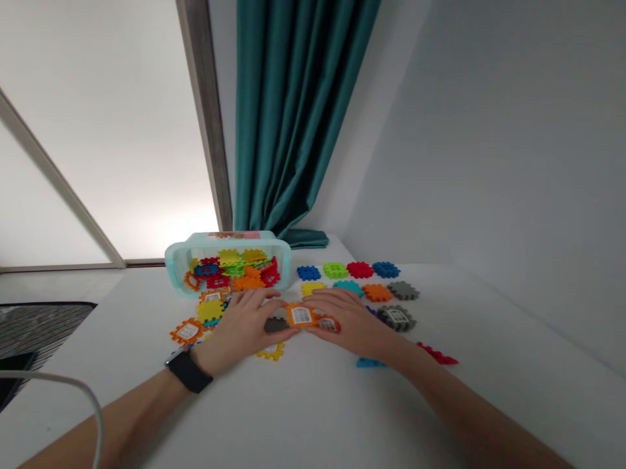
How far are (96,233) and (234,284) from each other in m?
1.23

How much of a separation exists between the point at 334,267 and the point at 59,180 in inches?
51.76

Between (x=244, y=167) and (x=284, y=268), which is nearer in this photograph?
(x=284, y=268)

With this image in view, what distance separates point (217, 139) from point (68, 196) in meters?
0.86

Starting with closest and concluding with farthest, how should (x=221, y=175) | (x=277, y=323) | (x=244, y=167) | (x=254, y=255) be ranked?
1. (x=277, y=323)
2. (x=254, y=255)
3. (x=244, y=167)
4. (x=221, y=175)

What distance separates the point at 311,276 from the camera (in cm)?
51.6

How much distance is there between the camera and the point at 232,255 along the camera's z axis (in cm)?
47.8

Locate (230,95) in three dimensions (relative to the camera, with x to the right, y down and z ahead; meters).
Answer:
(-0.296, -0.666, 0.684)

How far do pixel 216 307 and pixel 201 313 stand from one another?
0.097 ft

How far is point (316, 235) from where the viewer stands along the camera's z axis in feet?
3.70

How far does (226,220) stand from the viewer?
1037 millimetres

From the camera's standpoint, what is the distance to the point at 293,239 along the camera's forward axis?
3.677 ft

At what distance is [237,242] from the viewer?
39.7 cm

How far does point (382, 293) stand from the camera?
0.50 metres

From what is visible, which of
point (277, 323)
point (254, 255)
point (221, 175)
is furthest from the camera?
point (221, 175)

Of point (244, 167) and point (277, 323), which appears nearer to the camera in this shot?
point (277, 323)

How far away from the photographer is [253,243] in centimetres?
40.1

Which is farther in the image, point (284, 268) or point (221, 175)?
point (221, 175)

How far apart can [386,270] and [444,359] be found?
0.25 m

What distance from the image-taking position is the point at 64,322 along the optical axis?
43.3 cm

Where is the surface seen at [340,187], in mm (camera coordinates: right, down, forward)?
(133, -328, 1113)

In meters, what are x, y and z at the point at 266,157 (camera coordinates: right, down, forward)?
(-0.177, -0.383, 0.743)

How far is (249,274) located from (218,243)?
0.14 m
